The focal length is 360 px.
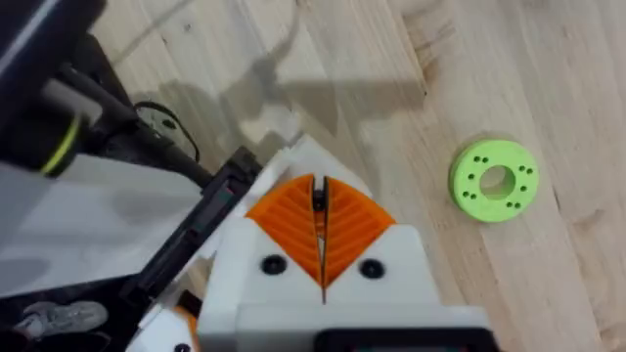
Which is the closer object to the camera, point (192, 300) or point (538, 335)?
point (192, 300)

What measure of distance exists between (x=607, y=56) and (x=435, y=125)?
0.616ft

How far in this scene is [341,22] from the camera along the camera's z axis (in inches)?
14.07

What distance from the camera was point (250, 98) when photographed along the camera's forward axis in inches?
14.63

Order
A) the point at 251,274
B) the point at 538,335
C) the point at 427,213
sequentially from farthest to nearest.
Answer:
the point at 538,335, the point at 427,213, the point at 251,274

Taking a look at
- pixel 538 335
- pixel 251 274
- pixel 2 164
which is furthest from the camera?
pixel 538 335

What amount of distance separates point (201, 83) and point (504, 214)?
0.346 metres

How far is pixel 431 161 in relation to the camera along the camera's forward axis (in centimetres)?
38.7

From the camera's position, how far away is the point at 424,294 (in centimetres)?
11.5

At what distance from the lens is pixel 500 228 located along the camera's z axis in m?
0.404

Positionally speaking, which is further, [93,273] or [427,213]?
[427,213]

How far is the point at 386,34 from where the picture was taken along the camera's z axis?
36.0 cm

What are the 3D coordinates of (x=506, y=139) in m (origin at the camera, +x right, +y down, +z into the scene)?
(0.202, -0.034, 0.383)

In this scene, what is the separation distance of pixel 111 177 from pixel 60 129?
5.4 cm

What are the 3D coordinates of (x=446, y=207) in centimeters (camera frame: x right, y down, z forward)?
(14.4, 4.1, 39.8)

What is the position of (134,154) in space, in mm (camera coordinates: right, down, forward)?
(-99, -9, 193)

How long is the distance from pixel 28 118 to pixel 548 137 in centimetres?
43.6

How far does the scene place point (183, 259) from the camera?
0.199 meters

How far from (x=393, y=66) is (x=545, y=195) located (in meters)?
0.223

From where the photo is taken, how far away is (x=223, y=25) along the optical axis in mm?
357

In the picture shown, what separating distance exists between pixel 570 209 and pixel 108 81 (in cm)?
51.2

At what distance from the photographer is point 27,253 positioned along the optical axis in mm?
122

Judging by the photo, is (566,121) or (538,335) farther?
(538,335)
